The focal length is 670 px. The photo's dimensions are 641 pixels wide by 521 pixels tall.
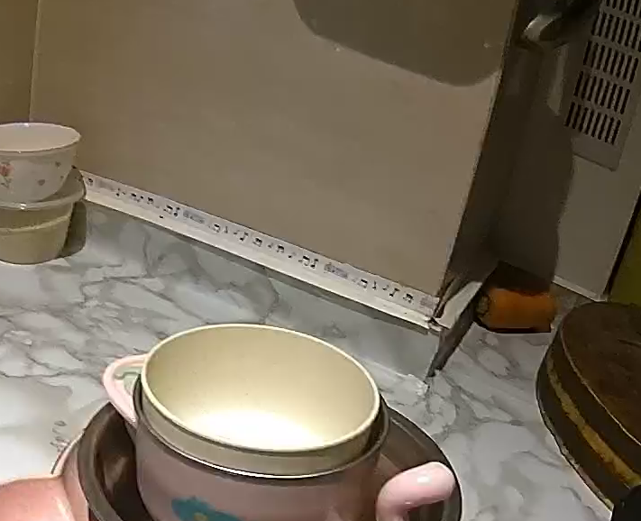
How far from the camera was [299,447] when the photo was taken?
266mm

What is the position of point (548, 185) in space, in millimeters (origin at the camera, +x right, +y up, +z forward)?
(256, 92, 737)

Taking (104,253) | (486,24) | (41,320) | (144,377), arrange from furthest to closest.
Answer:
(104,253)
(41,320)
(486,24)
(144,377)

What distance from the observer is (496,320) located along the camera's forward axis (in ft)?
2.326

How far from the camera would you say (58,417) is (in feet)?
1.433

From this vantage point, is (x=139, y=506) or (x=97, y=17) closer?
(x=139, y=506)

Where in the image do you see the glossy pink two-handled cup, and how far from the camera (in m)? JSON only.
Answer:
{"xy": [250, 503], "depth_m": 0.269}

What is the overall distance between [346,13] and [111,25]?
247 millimetres

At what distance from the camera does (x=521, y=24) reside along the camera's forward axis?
0.498 meters

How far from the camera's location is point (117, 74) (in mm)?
645

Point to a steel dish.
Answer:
(425, 512)

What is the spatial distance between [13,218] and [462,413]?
17.92 inches

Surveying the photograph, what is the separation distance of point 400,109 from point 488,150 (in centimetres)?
8.1

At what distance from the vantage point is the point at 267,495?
0.268m

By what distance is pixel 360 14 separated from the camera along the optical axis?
20.85 inches

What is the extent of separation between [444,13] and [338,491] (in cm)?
38.0

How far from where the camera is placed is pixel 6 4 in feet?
2.035

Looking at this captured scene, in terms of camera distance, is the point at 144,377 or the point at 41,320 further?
the point at 41,320

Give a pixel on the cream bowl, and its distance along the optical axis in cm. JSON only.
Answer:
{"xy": [259, 395], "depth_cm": 35.5}

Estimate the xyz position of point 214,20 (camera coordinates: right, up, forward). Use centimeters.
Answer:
(-9.0, 22.1, 58.6)
